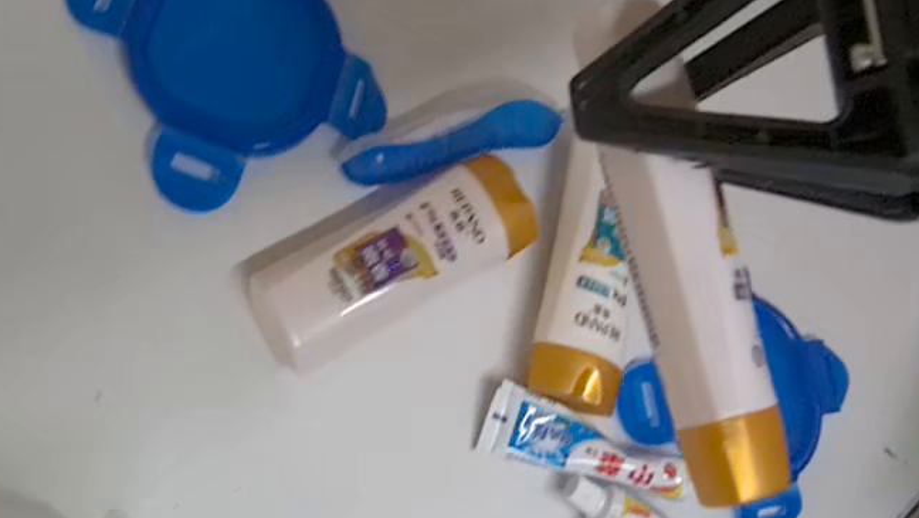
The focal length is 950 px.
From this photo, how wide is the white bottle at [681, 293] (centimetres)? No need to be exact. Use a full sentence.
In reality, the white bottle at [681, 293] is 3cm wide.
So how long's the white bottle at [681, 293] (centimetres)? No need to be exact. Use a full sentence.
At full length, the white bottle at [681, 293] measures close to 9cm.
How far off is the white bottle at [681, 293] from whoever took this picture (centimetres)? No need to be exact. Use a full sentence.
From the viewpoint of this photo, the white bottle at [681, 293] is 25cm away.
